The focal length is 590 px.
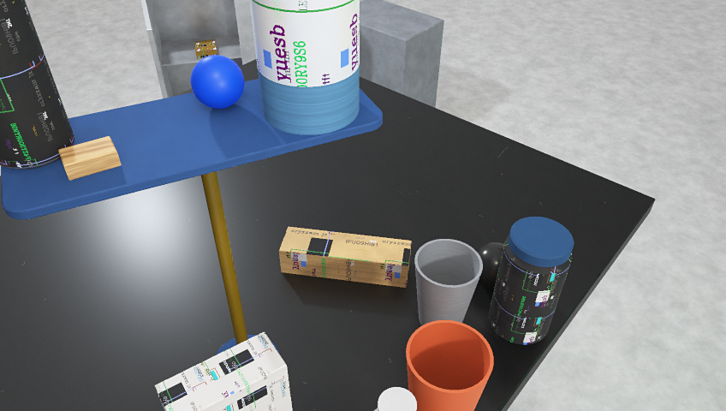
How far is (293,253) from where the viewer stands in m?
0.725

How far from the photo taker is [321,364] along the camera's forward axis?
64.7cm

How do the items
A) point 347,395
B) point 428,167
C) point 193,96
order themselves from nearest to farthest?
point 193,96
point 347,395
point 428,167

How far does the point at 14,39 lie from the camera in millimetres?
351

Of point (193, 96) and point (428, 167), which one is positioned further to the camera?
point (428, 167)

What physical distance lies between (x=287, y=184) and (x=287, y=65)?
19.49 inches

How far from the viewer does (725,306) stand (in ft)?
6.062

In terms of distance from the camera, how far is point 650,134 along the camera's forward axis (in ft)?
8.528

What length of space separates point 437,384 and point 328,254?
20.9 cm

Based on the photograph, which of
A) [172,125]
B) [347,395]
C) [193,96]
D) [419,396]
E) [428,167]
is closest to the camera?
[172,125]

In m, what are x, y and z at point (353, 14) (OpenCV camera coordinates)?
(-0.007, -0.129, 0.399)

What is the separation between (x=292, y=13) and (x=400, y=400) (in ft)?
0.961

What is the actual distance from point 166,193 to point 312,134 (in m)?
0.503

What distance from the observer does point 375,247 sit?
0.730 m

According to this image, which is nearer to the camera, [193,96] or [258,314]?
[193,96]

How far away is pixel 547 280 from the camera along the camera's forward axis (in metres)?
0.594

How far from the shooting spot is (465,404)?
0.511 metres

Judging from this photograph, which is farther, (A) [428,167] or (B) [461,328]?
(A) [428,167]

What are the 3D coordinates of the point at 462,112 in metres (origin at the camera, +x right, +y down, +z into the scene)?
(0.461, -0.429, 2.722)

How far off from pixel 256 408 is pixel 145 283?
0.344 m

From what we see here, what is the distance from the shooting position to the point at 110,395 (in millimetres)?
615

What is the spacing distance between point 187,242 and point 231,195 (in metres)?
0.109

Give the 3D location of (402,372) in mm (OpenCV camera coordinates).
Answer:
(43, 181, 640)
